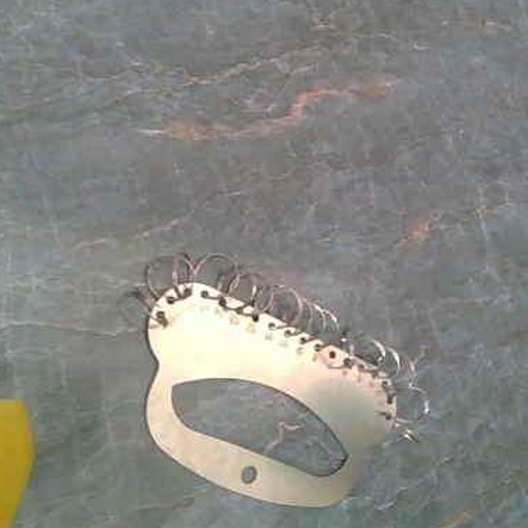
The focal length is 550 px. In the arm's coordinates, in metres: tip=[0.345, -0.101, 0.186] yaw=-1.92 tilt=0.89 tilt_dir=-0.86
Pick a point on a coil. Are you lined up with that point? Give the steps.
Coil: pixel (248, 294)
Where the gripper would land if lowered vertically: (82, 393)
Error right in the image ≈ 0.080 m
Error up in the image ≈ 0.047 m
Image right, in the arm's axes = (cos(yaw), sin(yaw)) = (cos(-1.92), sin(-1.92)) = (-0.342, -0.940)
Image up, in the arm's axes = (-sin(yaw), cos(yaw)) = (0.940, -0.342)
Move = error right · image right + error up · image up = 0.080 · (-0.342, -0.940) + 0.047 · (0.940, -0.342) = (0.017, -0.091) m
New position = tip + move = (0.345, -0.101) + (0.017, -0.091) = (0.362, -0.192) m
Length of the move = √(0.017² + (-0.091)²) = 0.093 m
Lined up (within 0.02 m)? 0.093 ≥ 0.02, so no
